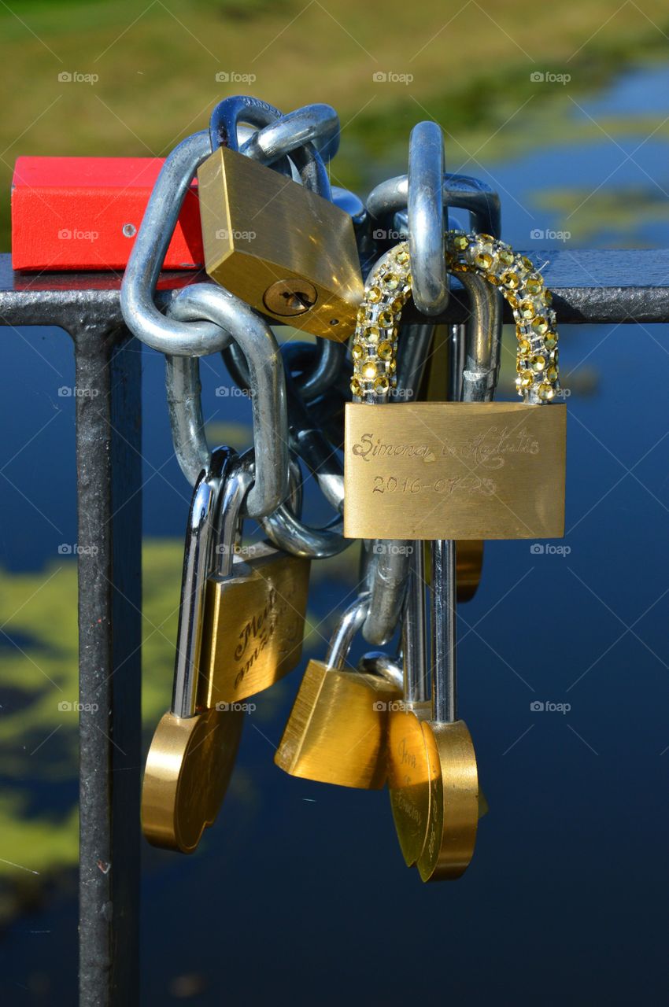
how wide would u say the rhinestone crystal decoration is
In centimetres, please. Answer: approx. 4.2 cm
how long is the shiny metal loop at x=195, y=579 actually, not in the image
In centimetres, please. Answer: approx. 6.3 cm
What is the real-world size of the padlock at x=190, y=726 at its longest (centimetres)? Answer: approx. 9.6 cm
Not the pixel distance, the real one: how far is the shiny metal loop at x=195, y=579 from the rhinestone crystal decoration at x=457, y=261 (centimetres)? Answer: approx. 10.1 cm
